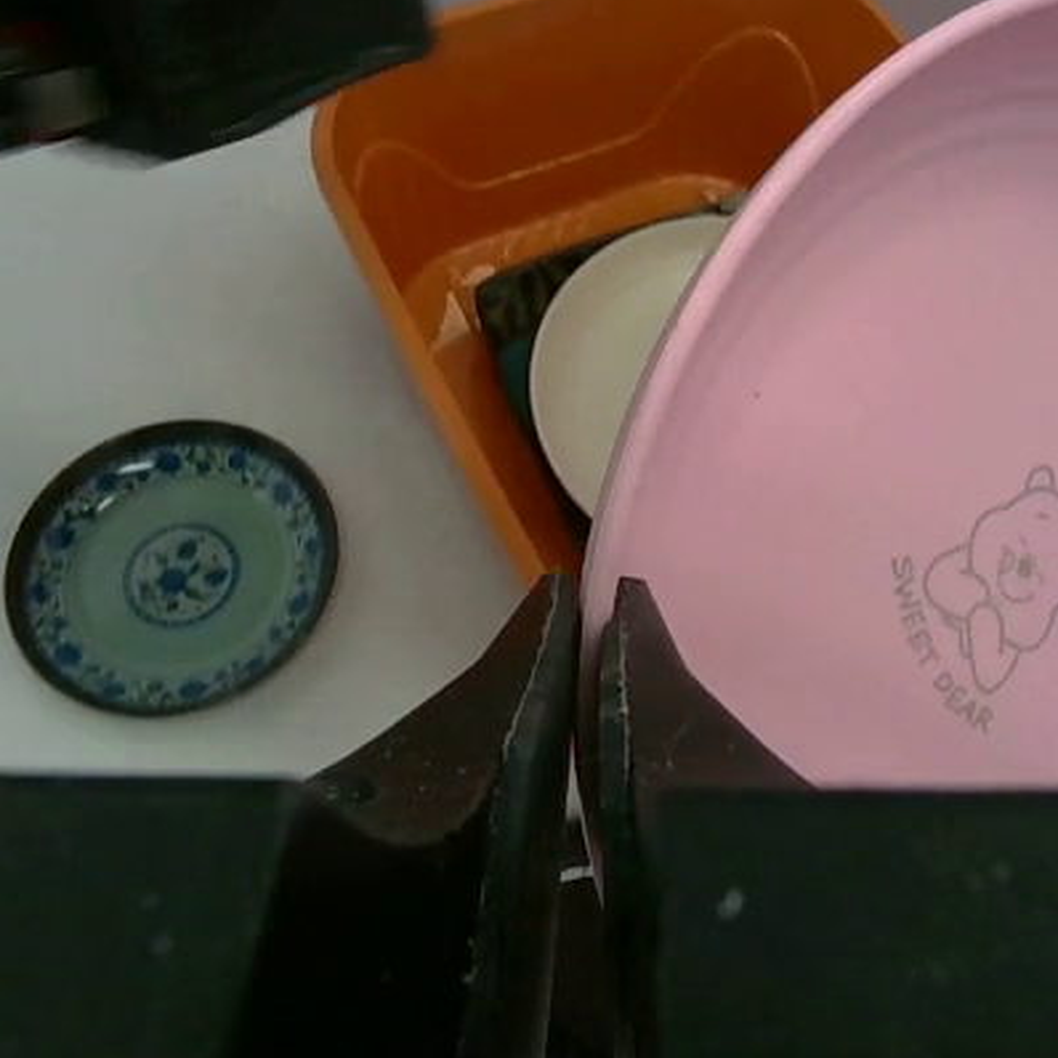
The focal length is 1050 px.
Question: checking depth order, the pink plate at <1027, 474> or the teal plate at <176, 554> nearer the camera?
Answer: Looks like the pink plate.

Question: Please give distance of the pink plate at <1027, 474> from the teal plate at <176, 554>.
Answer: It's about 44.1 cm.

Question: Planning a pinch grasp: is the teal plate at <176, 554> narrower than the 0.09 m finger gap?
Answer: no

